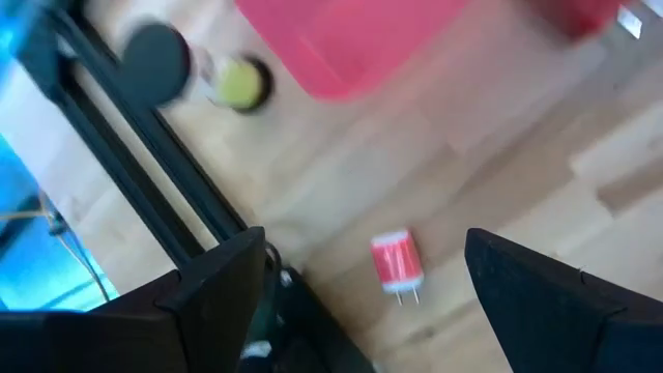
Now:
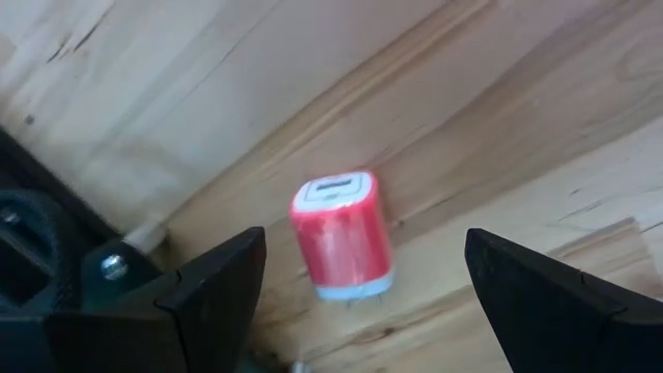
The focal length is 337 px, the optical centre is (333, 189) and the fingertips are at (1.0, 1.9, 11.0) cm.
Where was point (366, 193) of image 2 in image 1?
[404, 235]
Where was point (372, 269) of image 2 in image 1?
[410, 271]
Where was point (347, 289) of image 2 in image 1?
[398, 284]
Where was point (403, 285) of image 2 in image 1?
[435, 296]
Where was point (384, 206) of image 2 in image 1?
[416, 246]
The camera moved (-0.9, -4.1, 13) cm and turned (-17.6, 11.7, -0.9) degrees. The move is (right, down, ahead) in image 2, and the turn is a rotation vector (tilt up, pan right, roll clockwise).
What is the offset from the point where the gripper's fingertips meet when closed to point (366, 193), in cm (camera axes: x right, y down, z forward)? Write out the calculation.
Same point in image 1: (404, 235)
Lens distortion: small
Without the rotation = (404, 235) rotated by (17.6, -11.7, 0.9) degrees = (334, 131)
Shift in y = 131 - 193 = -62 px
Pixels from centre = 131 - 189 = -58 px
Depth = (focal length × move down - pixels from centre × move ahead) / shift = (337 × (-4.1) - (-58) × 13) / (-62) = (-1381.7 - (-754)) / (-62) = -627.7 / (-62) = 10.1 cm
Right of the camera = (x - centre x) × depth / focal length = (366 - 333) × 10.1 / 337 = 1.0 cm
Down from the camera = (y - centre y) × depth / focal length = (193 - 189) × 10.1 / 337 = 0.1 cm
From the fingertips = (right, down, depth) - fingertips = (1.0, 0.1, 10.1) - (1.0, 1.9, 11.0) = (0.0, -1.8, -0.9) cm
If I closed now, would that point be between the fingertips? no
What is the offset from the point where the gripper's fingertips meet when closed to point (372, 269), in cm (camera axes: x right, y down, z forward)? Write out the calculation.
Same point in image 1: (410, 271)
Lens distortion: small
Without the rotation = (410, 271) rotated by (17.6, -11.7, 0.9) degrees = (338, 165)
Shift in y = 165 - 269 = -104 px
Pixels from centre = 165 - 189 = -24 px
Depth = (focal length × move down - pixels from centre × move ahead) / shift = (337 × (-4.1) - (-24) × 13) / (-104) = (-1381.7 - (-312)) / (-104) = -1069.7 / (-104) = 10.3 cm
Right of the camera = (x - centre x) × depth / focal length = (372 - 333) × 10.3 / 337 = 1.2 cm
Down from the camera = (y - centre y) × depth / focal length = (269 - 189) × 10.3 / 337 = 2.4 cm
From the fingertips = (right, down, depth) - fingertips = (1.2, 2.4, 10.3) - (1.0, 1.9, 11.0) = (0.2, 0.5, -0.7) cm
If I closed now, would that point be between the fingertips? yes
